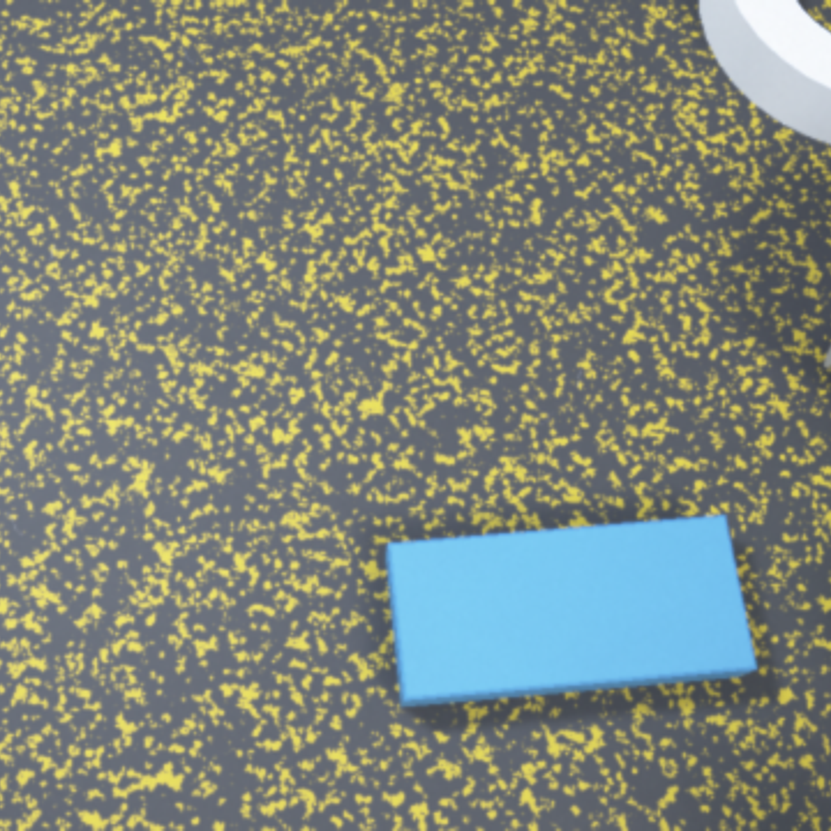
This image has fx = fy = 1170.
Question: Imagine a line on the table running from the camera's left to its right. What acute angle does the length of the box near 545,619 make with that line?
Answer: 6 deg

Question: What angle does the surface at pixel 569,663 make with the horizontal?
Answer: 0 deg

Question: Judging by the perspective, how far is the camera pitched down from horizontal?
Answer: 70 deg

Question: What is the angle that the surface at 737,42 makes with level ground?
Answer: 90 deg

